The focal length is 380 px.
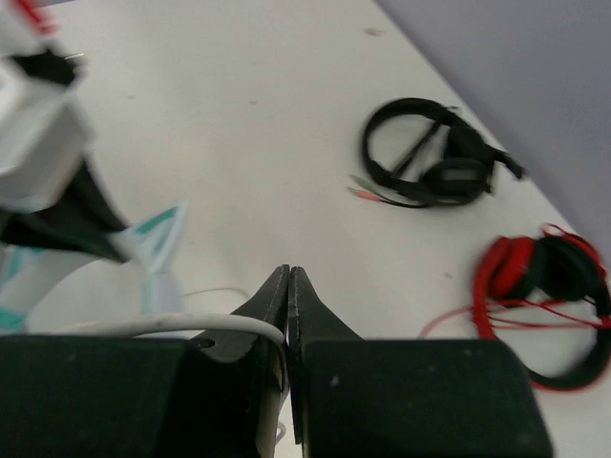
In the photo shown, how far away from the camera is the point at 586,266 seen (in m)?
0.424

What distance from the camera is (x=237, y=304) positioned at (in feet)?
1.481

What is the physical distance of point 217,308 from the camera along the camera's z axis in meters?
0.447

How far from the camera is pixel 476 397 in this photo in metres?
0.031

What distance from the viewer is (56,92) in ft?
0.426

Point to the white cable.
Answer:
[153,324]

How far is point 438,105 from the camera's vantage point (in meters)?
0.558

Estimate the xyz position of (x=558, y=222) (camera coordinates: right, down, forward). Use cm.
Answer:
(37.4, -1.8, 54.7)

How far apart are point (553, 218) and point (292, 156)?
0.397 m

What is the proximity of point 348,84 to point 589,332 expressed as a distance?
500 mm

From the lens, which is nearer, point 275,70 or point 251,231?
point 251,231

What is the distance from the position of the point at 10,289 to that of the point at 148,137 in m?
0.311

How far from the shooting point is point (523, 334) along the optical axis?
0.466 m

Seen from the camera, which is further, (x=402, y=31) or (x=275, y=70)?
(x=402, y=31)

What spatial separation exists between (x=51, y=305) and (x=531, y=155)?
68.8 cm

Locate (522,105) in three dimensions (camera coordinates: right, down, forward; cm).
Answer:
(32.1, -19.1, 54.8)

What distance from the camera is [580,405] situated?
0.440 m

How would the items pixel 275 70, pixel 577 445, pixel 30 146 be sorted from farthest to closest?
pixel 275 70
pixel 577 445
pixel 30 146
